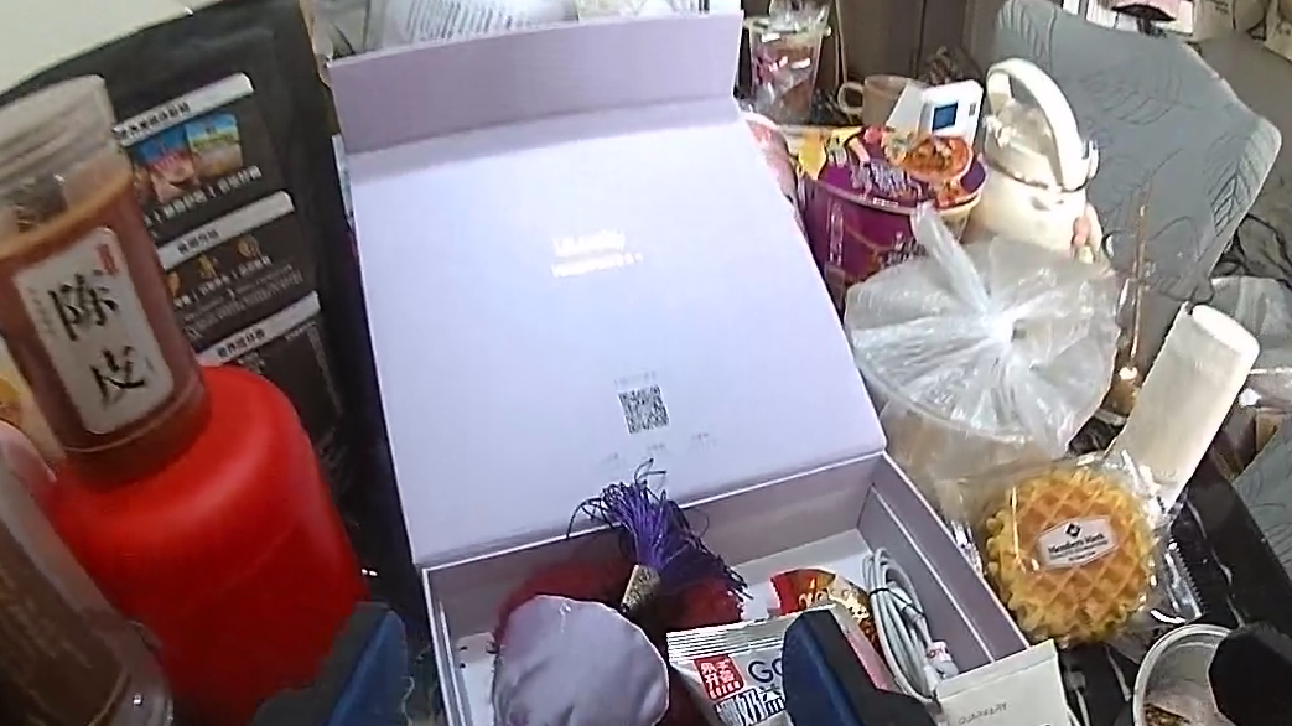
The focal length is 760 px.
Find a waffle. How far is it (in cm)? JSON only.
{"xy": [1068, 546], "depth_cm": 30.3}
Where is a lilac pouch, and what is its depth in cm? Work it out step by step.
Location: (579, 680)
Edge pixels: (492, 685), (664, 711)
Apparent span = sqrt((664 - 492)^2 + (711 - 685)^2) = 174 px
Real span ≈ 6.1 cm
Distance from the camera = focal length * real span / apparent span = 760 * 6.1 / 174 = 26.6 cm
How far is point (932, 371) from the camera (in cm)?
33.3
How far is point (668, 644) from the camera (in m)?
0.271
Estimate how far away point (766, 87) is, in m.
0.738
